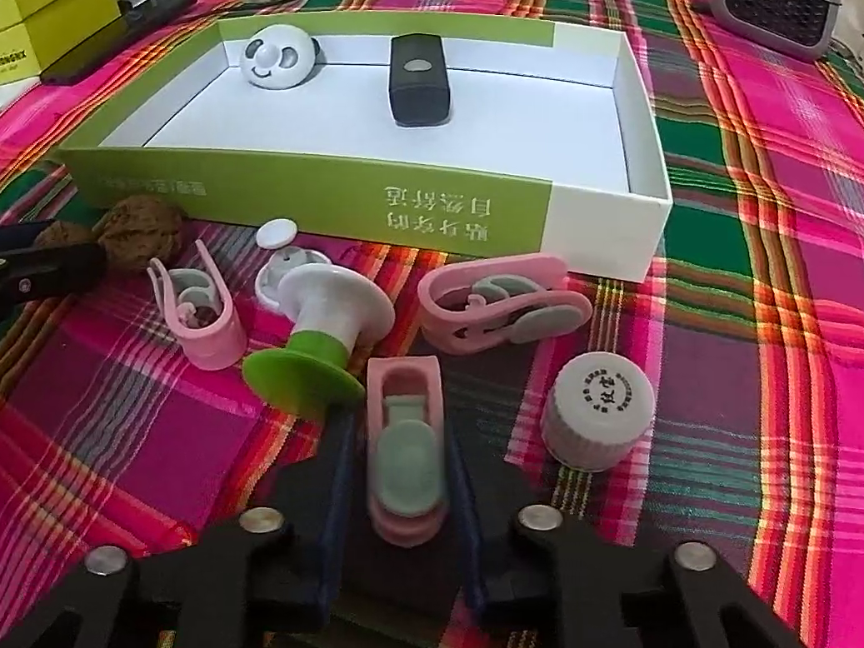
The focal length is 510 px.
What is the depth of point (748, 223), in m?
0.174
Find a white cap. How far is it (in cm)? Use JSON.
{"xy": [602, 401], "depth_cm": 11.5}
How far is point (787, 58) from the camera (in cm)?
30.3
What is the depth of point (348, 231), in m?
0.178
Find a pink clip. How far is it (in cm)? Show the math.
Pixel: (459, 321)
Endpoints: (421, 317), (564, 289)
Size in the image = √((564 - 421)² + (317 - 289)²) = 146 px
True size ≈ 4.1 cm
Distance = focal length × true size / size in the image = 510 × 4.1 / 146 = 14.3 cm
